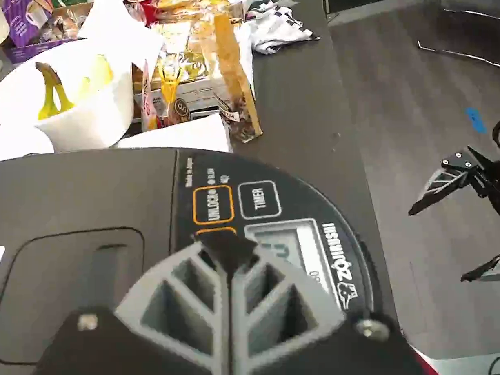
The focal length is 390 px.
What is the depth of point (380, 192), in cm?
166.5
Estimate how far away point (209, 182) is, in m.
0.191
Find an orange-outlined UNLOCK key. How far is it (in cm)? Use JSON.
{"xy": [213, 200], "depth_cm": 18.2}
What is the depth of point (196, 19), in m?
0.843
